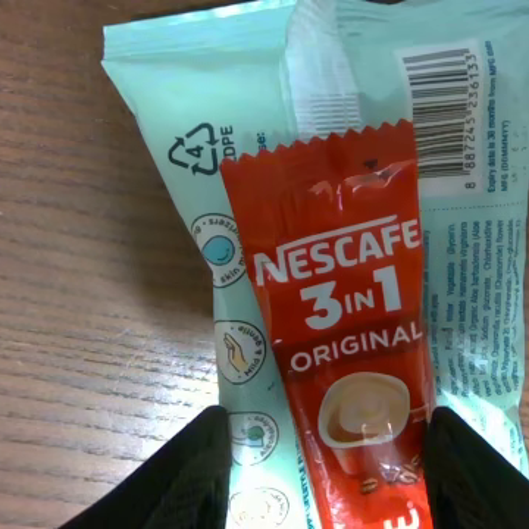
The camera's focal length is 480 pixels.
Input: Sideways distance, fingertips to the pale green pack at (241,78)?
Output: Around 13 mm to the left.
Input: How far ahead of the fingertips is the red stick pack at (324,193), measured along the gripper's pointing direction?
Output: Something like 5 mm.
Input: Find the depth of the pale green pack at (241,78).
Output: It's 81 mm away.
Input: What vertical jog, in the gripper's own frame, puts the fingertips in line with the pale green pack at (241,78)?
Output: It's 65 mm up.
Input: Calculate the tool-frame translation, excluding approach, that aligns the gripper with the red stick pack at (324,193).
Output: It's 1 mm to the right and 48 mm up in the gripper's frame.
